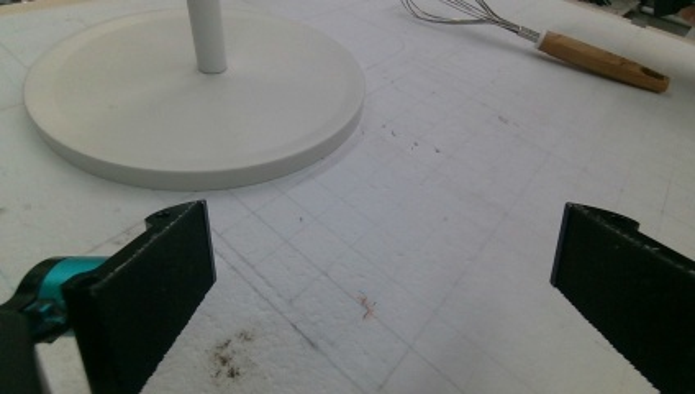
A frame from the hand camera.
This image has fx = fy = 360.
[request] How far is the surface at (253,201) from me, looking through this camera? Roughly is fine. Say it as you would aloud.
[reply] Eighteen centimetres.
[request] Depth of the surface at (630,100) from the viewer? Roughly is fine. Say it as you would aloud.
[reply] Thirty-two centimetres.
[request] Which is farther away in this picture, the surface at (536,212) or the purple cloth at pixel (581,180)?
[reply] Purple cloth not found.
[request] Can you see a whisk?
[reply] Yes.
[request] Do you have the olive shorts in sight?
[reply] No.
